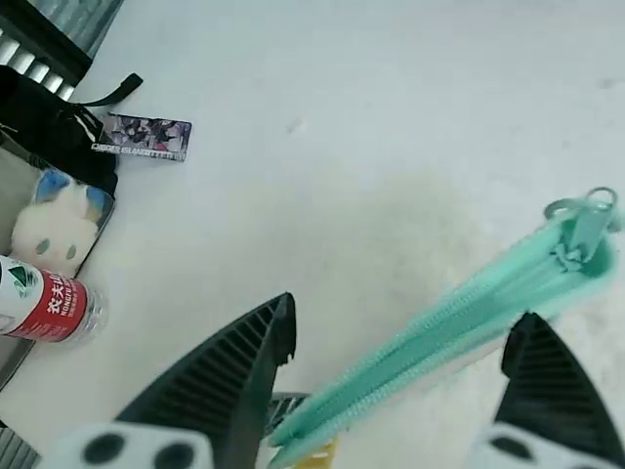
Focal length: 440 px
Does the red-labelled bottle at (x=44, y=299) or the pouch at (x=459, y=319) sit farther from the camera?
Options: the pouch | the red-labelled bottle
the red-labelled bottle

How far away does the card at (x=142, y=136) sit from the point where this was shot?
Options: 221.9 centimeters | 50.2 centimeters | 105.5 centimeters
50.2 centimeters

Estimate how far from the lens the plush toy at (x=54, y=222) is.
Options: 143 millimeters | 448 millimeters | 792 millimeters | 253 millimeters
448 millimeters

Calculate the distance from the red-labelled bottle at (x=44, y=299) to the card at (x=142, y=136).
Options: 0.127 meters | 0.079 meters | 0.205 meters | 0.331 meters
0.205 meters

